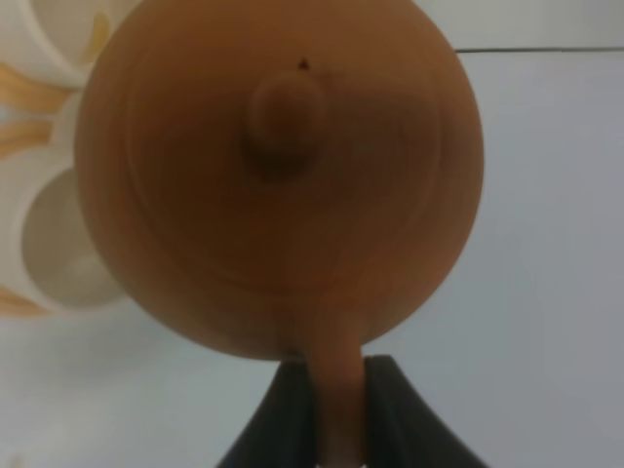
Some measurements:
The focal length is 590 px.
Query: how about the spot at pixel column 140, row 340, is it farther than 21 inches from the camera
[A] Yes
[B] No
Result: B
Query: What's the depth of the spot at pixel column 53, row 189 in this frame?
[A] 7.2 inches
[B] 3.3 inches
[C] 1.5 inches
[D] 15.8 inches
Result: A
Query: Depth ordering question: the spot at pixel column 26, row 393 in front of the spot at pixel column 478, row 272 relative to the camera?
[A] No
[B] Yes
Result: B
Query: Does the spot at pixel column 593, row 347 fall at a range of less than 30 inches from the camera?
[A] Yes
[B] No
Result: A
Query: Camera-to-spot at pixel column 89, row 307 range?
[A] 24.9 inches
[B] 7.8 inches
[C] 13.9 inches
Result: B
